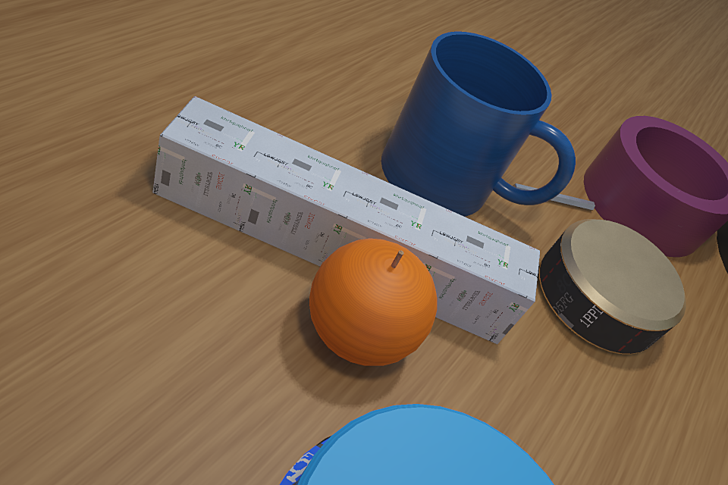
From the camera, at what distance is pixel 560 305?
15.33 inches

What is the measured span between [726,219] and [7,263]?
1.469ft

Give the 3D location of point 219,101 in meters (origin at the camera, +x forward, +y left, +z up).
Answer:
(0.428, 0.095, 0.093)

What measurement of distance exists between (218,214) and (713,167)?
0.374 meters

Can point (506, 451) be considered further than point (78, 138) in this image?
No

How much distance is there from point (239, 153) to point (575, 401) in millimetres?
227

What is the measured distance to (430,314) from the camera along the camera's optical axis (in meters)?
0.307

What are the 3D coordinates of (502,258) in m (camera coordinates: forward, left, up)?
(0.350, -0.074, -0.009)

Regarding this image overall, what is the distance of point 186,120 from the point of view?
13.43 inches

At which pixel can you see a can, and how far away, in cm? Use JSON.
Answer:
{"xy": [612, 286], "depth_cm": 37.9}

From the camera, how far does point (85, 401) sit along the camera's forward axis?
275mm

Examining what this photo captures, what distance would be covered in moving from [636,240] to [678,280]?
1.35 inches

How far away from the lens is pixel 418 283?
0.303 meters

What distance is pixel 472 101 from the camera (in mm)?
362

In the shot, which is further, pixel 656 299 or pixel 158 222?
pixel 656 299

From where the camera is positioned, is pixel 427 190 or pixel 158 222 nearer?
pixel 158 222

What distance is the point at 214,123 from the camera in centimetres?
34.6

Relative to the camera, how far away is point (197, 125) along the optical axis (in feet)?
1.119
